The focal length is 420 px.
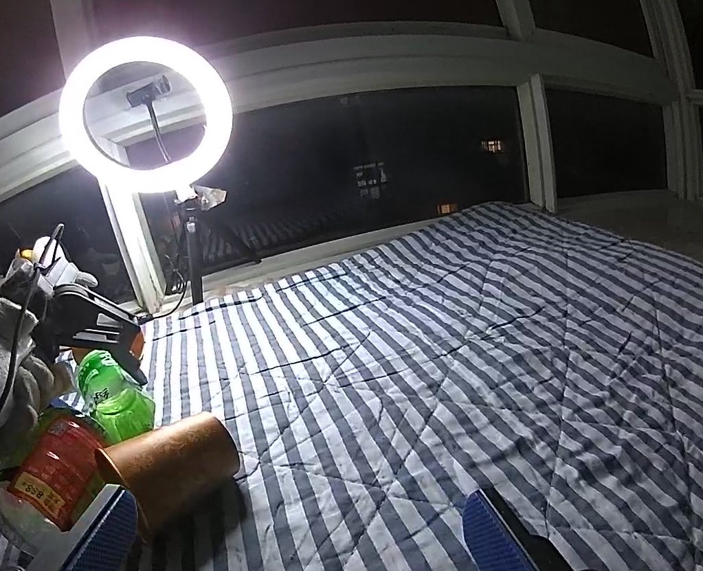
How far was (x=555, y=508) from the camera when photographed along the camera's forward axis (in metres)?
0.205

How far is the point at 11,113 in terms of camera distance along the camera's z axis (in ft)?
1.702

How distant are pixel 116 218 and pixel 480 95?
77.7 centimetres

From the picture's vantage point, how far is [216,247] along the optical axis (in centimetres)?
76.8

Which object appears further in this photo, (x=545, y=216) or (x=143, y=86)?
(x=545, y=216)

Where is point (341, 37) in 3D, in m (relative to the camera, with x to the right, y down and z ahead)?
(-0.003, -0.470, 0.698)

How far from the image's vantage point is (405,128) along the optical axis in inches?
32.31

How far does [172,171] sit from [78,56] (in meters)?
0.309

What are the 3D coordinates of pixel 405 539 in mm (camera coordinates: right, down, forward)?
(34, 139, 205)

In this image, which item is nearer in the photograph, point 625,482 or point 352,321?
point 625,482

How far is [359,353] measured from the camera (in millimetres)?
416

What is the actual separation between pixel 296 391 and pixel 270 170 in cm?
51.1

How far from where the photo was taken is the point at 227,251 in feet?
2.559

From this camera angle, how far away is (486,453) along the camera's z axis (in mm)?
262

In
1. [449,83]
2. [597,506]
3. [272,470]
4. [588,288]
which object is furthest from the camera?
[449,83]

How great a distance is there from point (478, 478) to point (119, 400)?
0.937 feet

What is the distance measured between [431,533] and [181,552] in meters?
0.155

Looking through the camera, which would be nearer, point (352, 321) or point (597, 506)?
point (597, 506)

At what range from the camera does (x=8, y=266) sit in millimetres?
604

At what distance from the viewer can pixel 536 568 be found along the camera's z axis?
6.6 centimetres

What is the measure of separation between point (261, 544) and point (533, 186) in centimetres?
96.4

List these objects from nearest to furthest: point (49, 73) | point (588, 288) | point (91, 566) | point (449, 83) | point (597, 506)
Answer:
point (91, 566), point (597, 506), point (588, 288), point (49, 73), point (449, 83)

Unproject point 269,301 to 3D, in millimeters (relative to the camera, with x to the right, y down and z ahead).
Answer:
(-115, 22, 595)
